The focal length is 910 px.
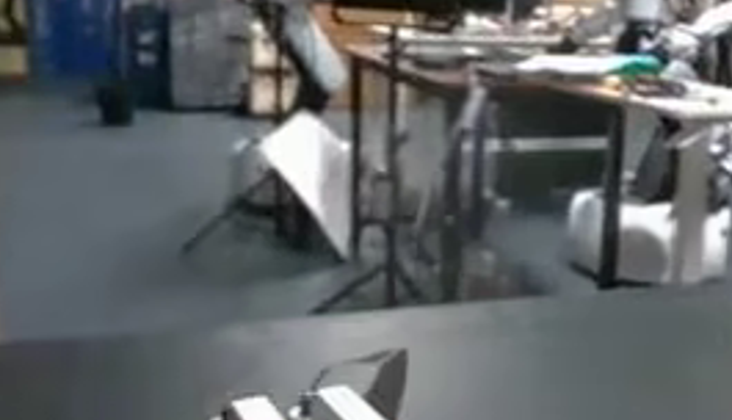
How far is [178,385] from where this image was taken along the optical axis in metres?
0.560

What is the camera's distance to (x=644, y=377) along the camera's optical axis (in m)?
0.554

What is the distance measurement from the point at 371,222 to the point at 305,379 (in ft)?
9.755

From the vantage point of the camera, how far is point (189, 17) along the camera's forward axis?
19.988ft

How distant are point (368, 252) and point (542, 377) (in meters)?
2.823

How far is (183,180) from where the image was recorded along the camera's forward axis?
14.593 feet

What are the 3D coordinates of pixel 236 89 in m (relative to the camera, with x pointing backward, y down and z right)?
(-6.214, -0.797, -0.822)

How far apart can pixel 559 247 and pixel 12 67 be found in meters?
5.155

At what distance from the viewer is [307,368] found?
57.6cm

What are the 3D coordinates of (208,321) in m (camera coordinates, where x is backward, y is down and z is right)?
(-2.801, 0.320, -0.439)

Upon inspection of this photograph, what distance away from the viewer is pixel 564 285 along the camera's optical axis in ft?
9.787

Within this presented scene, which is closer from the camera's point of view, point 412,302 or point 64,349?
point 64,349

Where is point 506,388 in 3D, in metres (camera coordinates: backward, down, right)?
(-0.543, 0.106, 0.085)

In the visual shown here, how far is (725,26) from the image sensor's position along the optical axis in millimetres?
2632

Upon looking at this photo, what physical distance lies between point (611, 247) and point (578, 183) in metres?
1.599

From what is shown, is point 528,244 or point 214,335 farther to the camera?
point 528,244

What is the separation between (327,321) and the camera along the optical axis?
646 millimetres

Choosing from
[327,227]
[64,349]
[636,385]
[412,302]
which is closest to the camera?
[636,385]

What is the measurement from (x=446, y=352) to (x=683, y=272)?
4.634ft

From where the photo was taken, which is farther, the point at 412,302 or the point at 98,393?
the point at 412,302

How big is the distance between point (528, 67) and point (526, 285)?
3.494ft

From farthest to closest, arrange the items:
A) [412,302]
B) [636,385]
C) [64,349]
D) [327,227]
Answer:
1. [327,227]
2. [412,302]
3. [64,349]
4. [636,385]

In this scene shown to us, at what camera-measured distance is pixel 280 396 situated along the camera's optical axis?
541 mm
